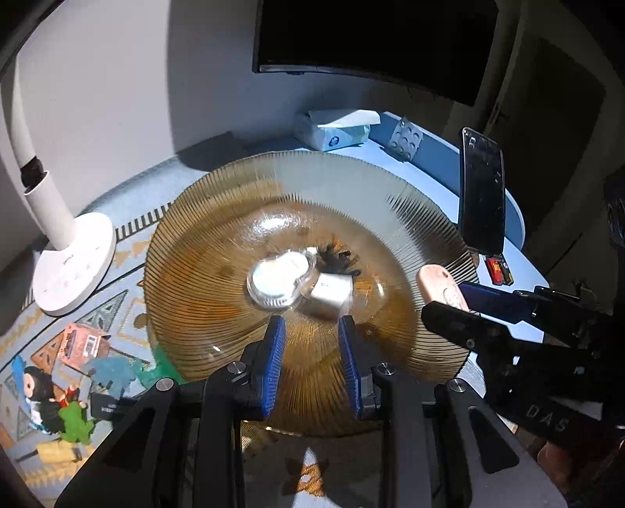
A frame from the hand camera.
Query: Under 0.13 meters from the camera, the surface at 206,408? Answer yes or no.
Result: Yes.
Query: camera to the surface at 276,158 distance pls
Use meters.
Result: 0.253 meters.
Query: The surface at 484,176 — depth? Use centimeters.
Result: 22.6 centimeters.
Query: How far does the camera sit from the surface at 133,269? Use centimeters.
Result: 21.3 centimeters.
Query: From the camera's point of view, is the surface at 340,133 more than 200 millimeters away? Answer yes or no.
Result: Yes.
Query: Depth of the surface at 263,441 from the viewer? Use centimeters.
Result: 13.9 centimeters.
